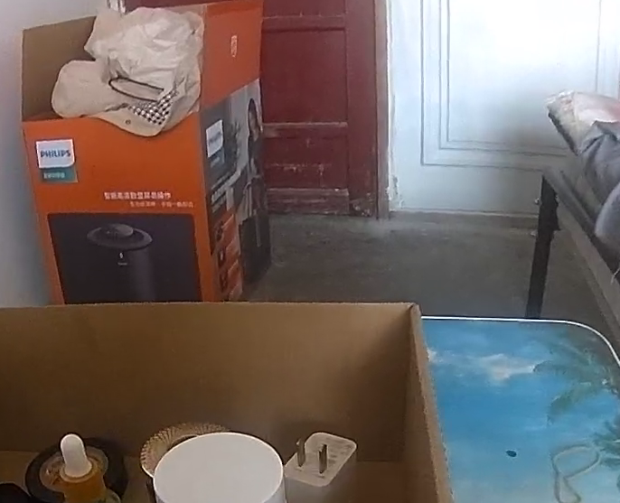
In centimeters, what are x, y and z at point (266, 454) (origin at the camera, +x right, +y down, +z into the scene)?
(-1.7, 7.8, 25.1)

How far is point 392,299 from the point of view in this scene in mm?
1621

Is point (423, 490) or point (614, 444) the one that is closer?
point (423, 490)

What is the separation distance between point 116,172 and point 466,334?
3.165 ft

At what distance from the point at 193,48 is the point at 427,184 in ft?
3.359

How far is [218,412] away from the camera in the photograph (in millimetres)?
392

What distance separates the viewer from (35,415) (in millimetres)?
401

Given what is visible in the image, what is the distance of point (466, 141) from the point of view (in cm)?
200.1

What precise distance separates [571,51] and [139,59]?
123.6 cm

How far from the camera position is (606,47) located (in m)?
1.823

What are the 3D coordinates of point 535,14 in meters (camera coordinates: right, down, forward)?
(0.651, -0.712, 1.824)

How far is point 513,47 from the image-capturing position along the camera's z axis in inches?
73.66

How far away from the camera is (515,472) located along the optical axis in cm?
38.9

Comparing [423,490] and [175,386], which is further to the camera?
[175,386]

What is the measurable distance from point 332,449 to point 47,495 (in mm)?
169

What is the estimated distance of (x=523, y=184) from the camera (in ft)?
6.637

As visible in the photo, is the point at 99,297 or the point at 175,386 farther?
the point at 99,297

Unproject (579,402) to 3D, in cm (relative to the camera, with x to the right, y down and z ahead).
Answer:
(19.7, 10.3, 45.5)

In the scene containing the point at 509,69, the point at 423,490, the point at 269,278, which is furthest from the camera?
the point at 509,69

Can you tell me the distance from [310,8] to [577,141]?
1.100 meters

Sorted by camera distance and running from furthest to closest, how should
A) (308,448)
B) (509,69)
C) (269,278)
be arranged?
(509,69)
(269,278)
(308,448)

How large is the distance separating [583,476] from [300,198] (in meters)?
1.783

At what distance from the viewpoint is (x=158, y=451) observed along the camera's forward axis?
1.137 feet
